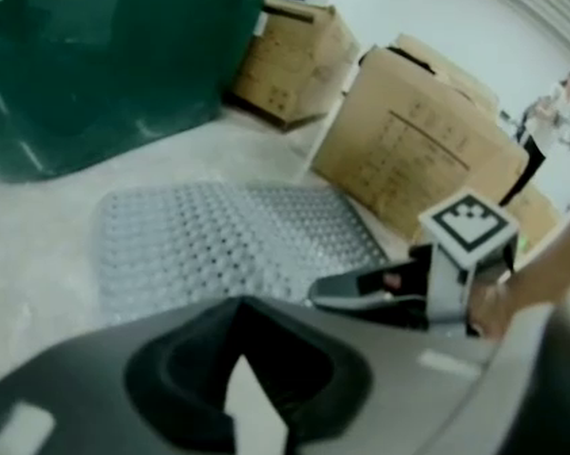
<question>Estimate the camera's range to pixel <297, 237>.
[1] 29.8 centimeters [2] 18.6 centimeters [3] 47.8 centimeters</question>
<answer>3</answer>
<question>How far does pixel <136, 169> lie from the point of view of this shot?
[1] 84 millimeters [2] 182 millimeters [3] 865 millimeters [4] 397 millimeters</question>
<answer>4</answer>
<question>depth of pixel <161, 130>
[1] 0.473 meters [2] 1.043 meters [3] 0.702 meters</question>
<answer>1</answer>
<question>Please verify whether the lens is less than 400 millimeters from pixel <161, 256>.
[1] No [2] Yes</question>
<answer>2</answer>
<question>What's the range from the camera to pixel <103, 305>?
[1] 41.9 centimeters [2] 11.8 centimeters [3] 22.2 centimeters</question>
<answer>3</answer>
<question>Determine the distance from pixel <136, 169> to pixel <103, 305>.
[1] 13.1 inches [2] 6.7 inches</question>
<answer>1</answer>
